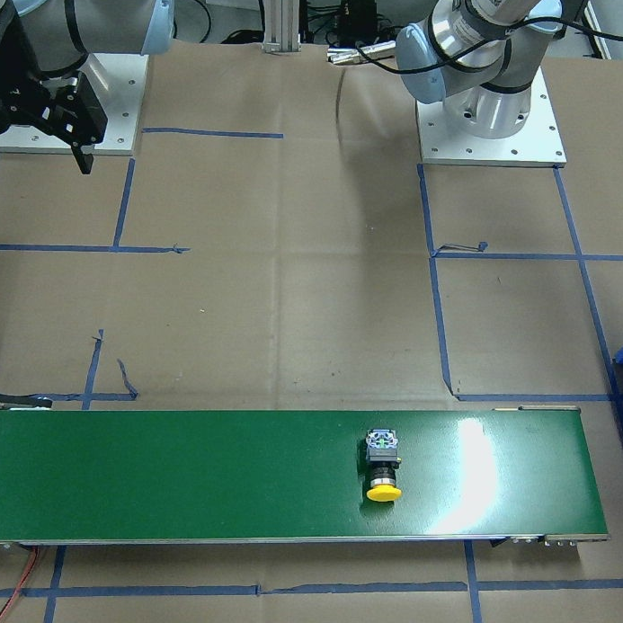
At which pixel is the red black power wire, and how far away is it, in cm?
(27, 574), 72.7 cm
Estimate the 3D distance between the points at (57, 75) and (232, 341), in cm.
51.4
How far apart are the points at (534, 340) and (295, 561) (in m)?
0.459
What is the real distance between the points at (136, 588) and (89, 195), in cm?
60.1
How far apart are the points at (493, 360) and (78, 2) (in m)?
0.792
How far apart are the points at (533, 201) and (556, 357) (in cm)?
28.6
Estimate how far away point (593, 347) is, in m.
0.916
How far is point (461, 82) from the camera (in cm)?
91.4
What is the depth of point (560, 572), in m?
0.762
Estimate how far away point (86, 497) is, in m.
0.713
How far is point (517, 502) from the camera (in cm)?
73.4
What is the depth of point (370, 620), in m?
0.723
